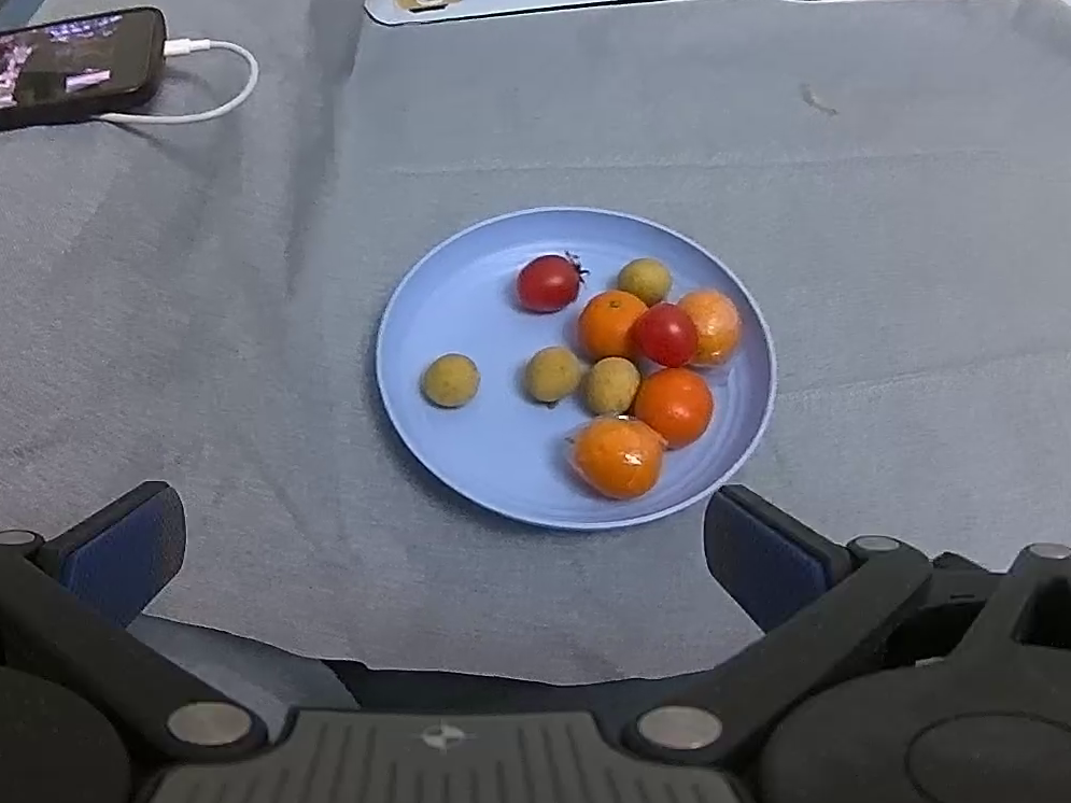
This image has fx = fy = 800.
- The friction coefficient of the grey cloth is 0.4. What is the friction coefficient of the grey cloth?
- The friction coefficient of the grey cloth is 0.4.
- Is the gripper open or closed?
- The gripper is open, with its two fingers spread wide apart.
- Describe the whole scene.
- A round plate holding small orange, red and yellowish-brown fruits sits on a grey cloth. A phone with a white cable plugged in lies at the top left, and part of a pale object shows at the top edge. The dark jaws of a gripper reach in from the bottom of the view.
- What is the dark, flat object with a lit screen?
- A mobile phone
